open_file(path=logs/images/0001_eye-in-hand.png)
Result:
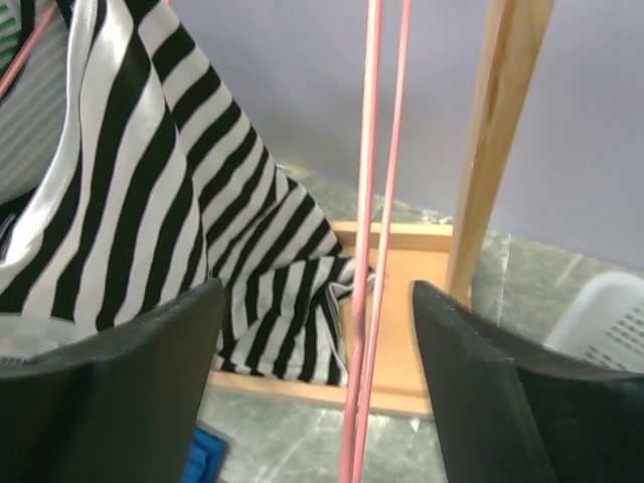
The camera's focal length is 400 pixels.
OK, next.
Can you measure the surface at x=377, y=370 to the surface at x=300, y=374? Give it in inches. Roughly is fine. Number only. 4
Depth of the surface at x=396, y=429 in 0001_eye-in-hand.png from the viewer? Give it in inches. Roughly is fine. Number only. 18
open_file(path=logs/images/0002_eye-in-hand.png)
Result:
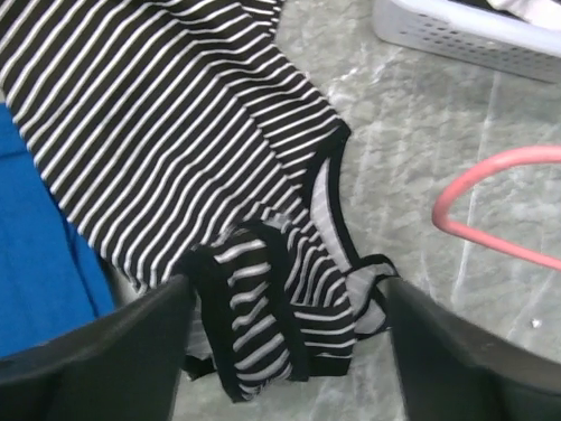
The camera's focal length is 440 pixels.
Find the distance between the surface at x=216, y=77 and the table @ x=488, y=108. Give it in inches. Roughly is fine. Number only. 10
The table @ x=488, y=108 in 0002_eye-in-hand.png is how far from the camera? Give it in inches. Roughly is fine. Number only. 16
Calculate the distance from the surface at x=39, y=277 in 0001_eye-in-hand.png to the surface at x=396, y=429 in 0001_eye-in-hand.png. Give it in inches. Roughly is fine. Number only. 16
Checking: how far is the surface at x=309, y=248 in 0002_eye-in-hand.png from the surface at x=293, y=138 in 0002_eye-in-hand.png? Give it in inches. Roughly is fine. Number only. 4
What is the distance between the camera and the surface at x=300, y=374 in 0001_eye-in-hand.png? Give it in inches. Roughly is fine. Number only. 20
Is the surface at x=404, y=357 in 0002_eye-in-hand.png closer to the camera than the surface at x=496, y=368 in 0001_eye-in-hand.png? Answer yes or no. No.
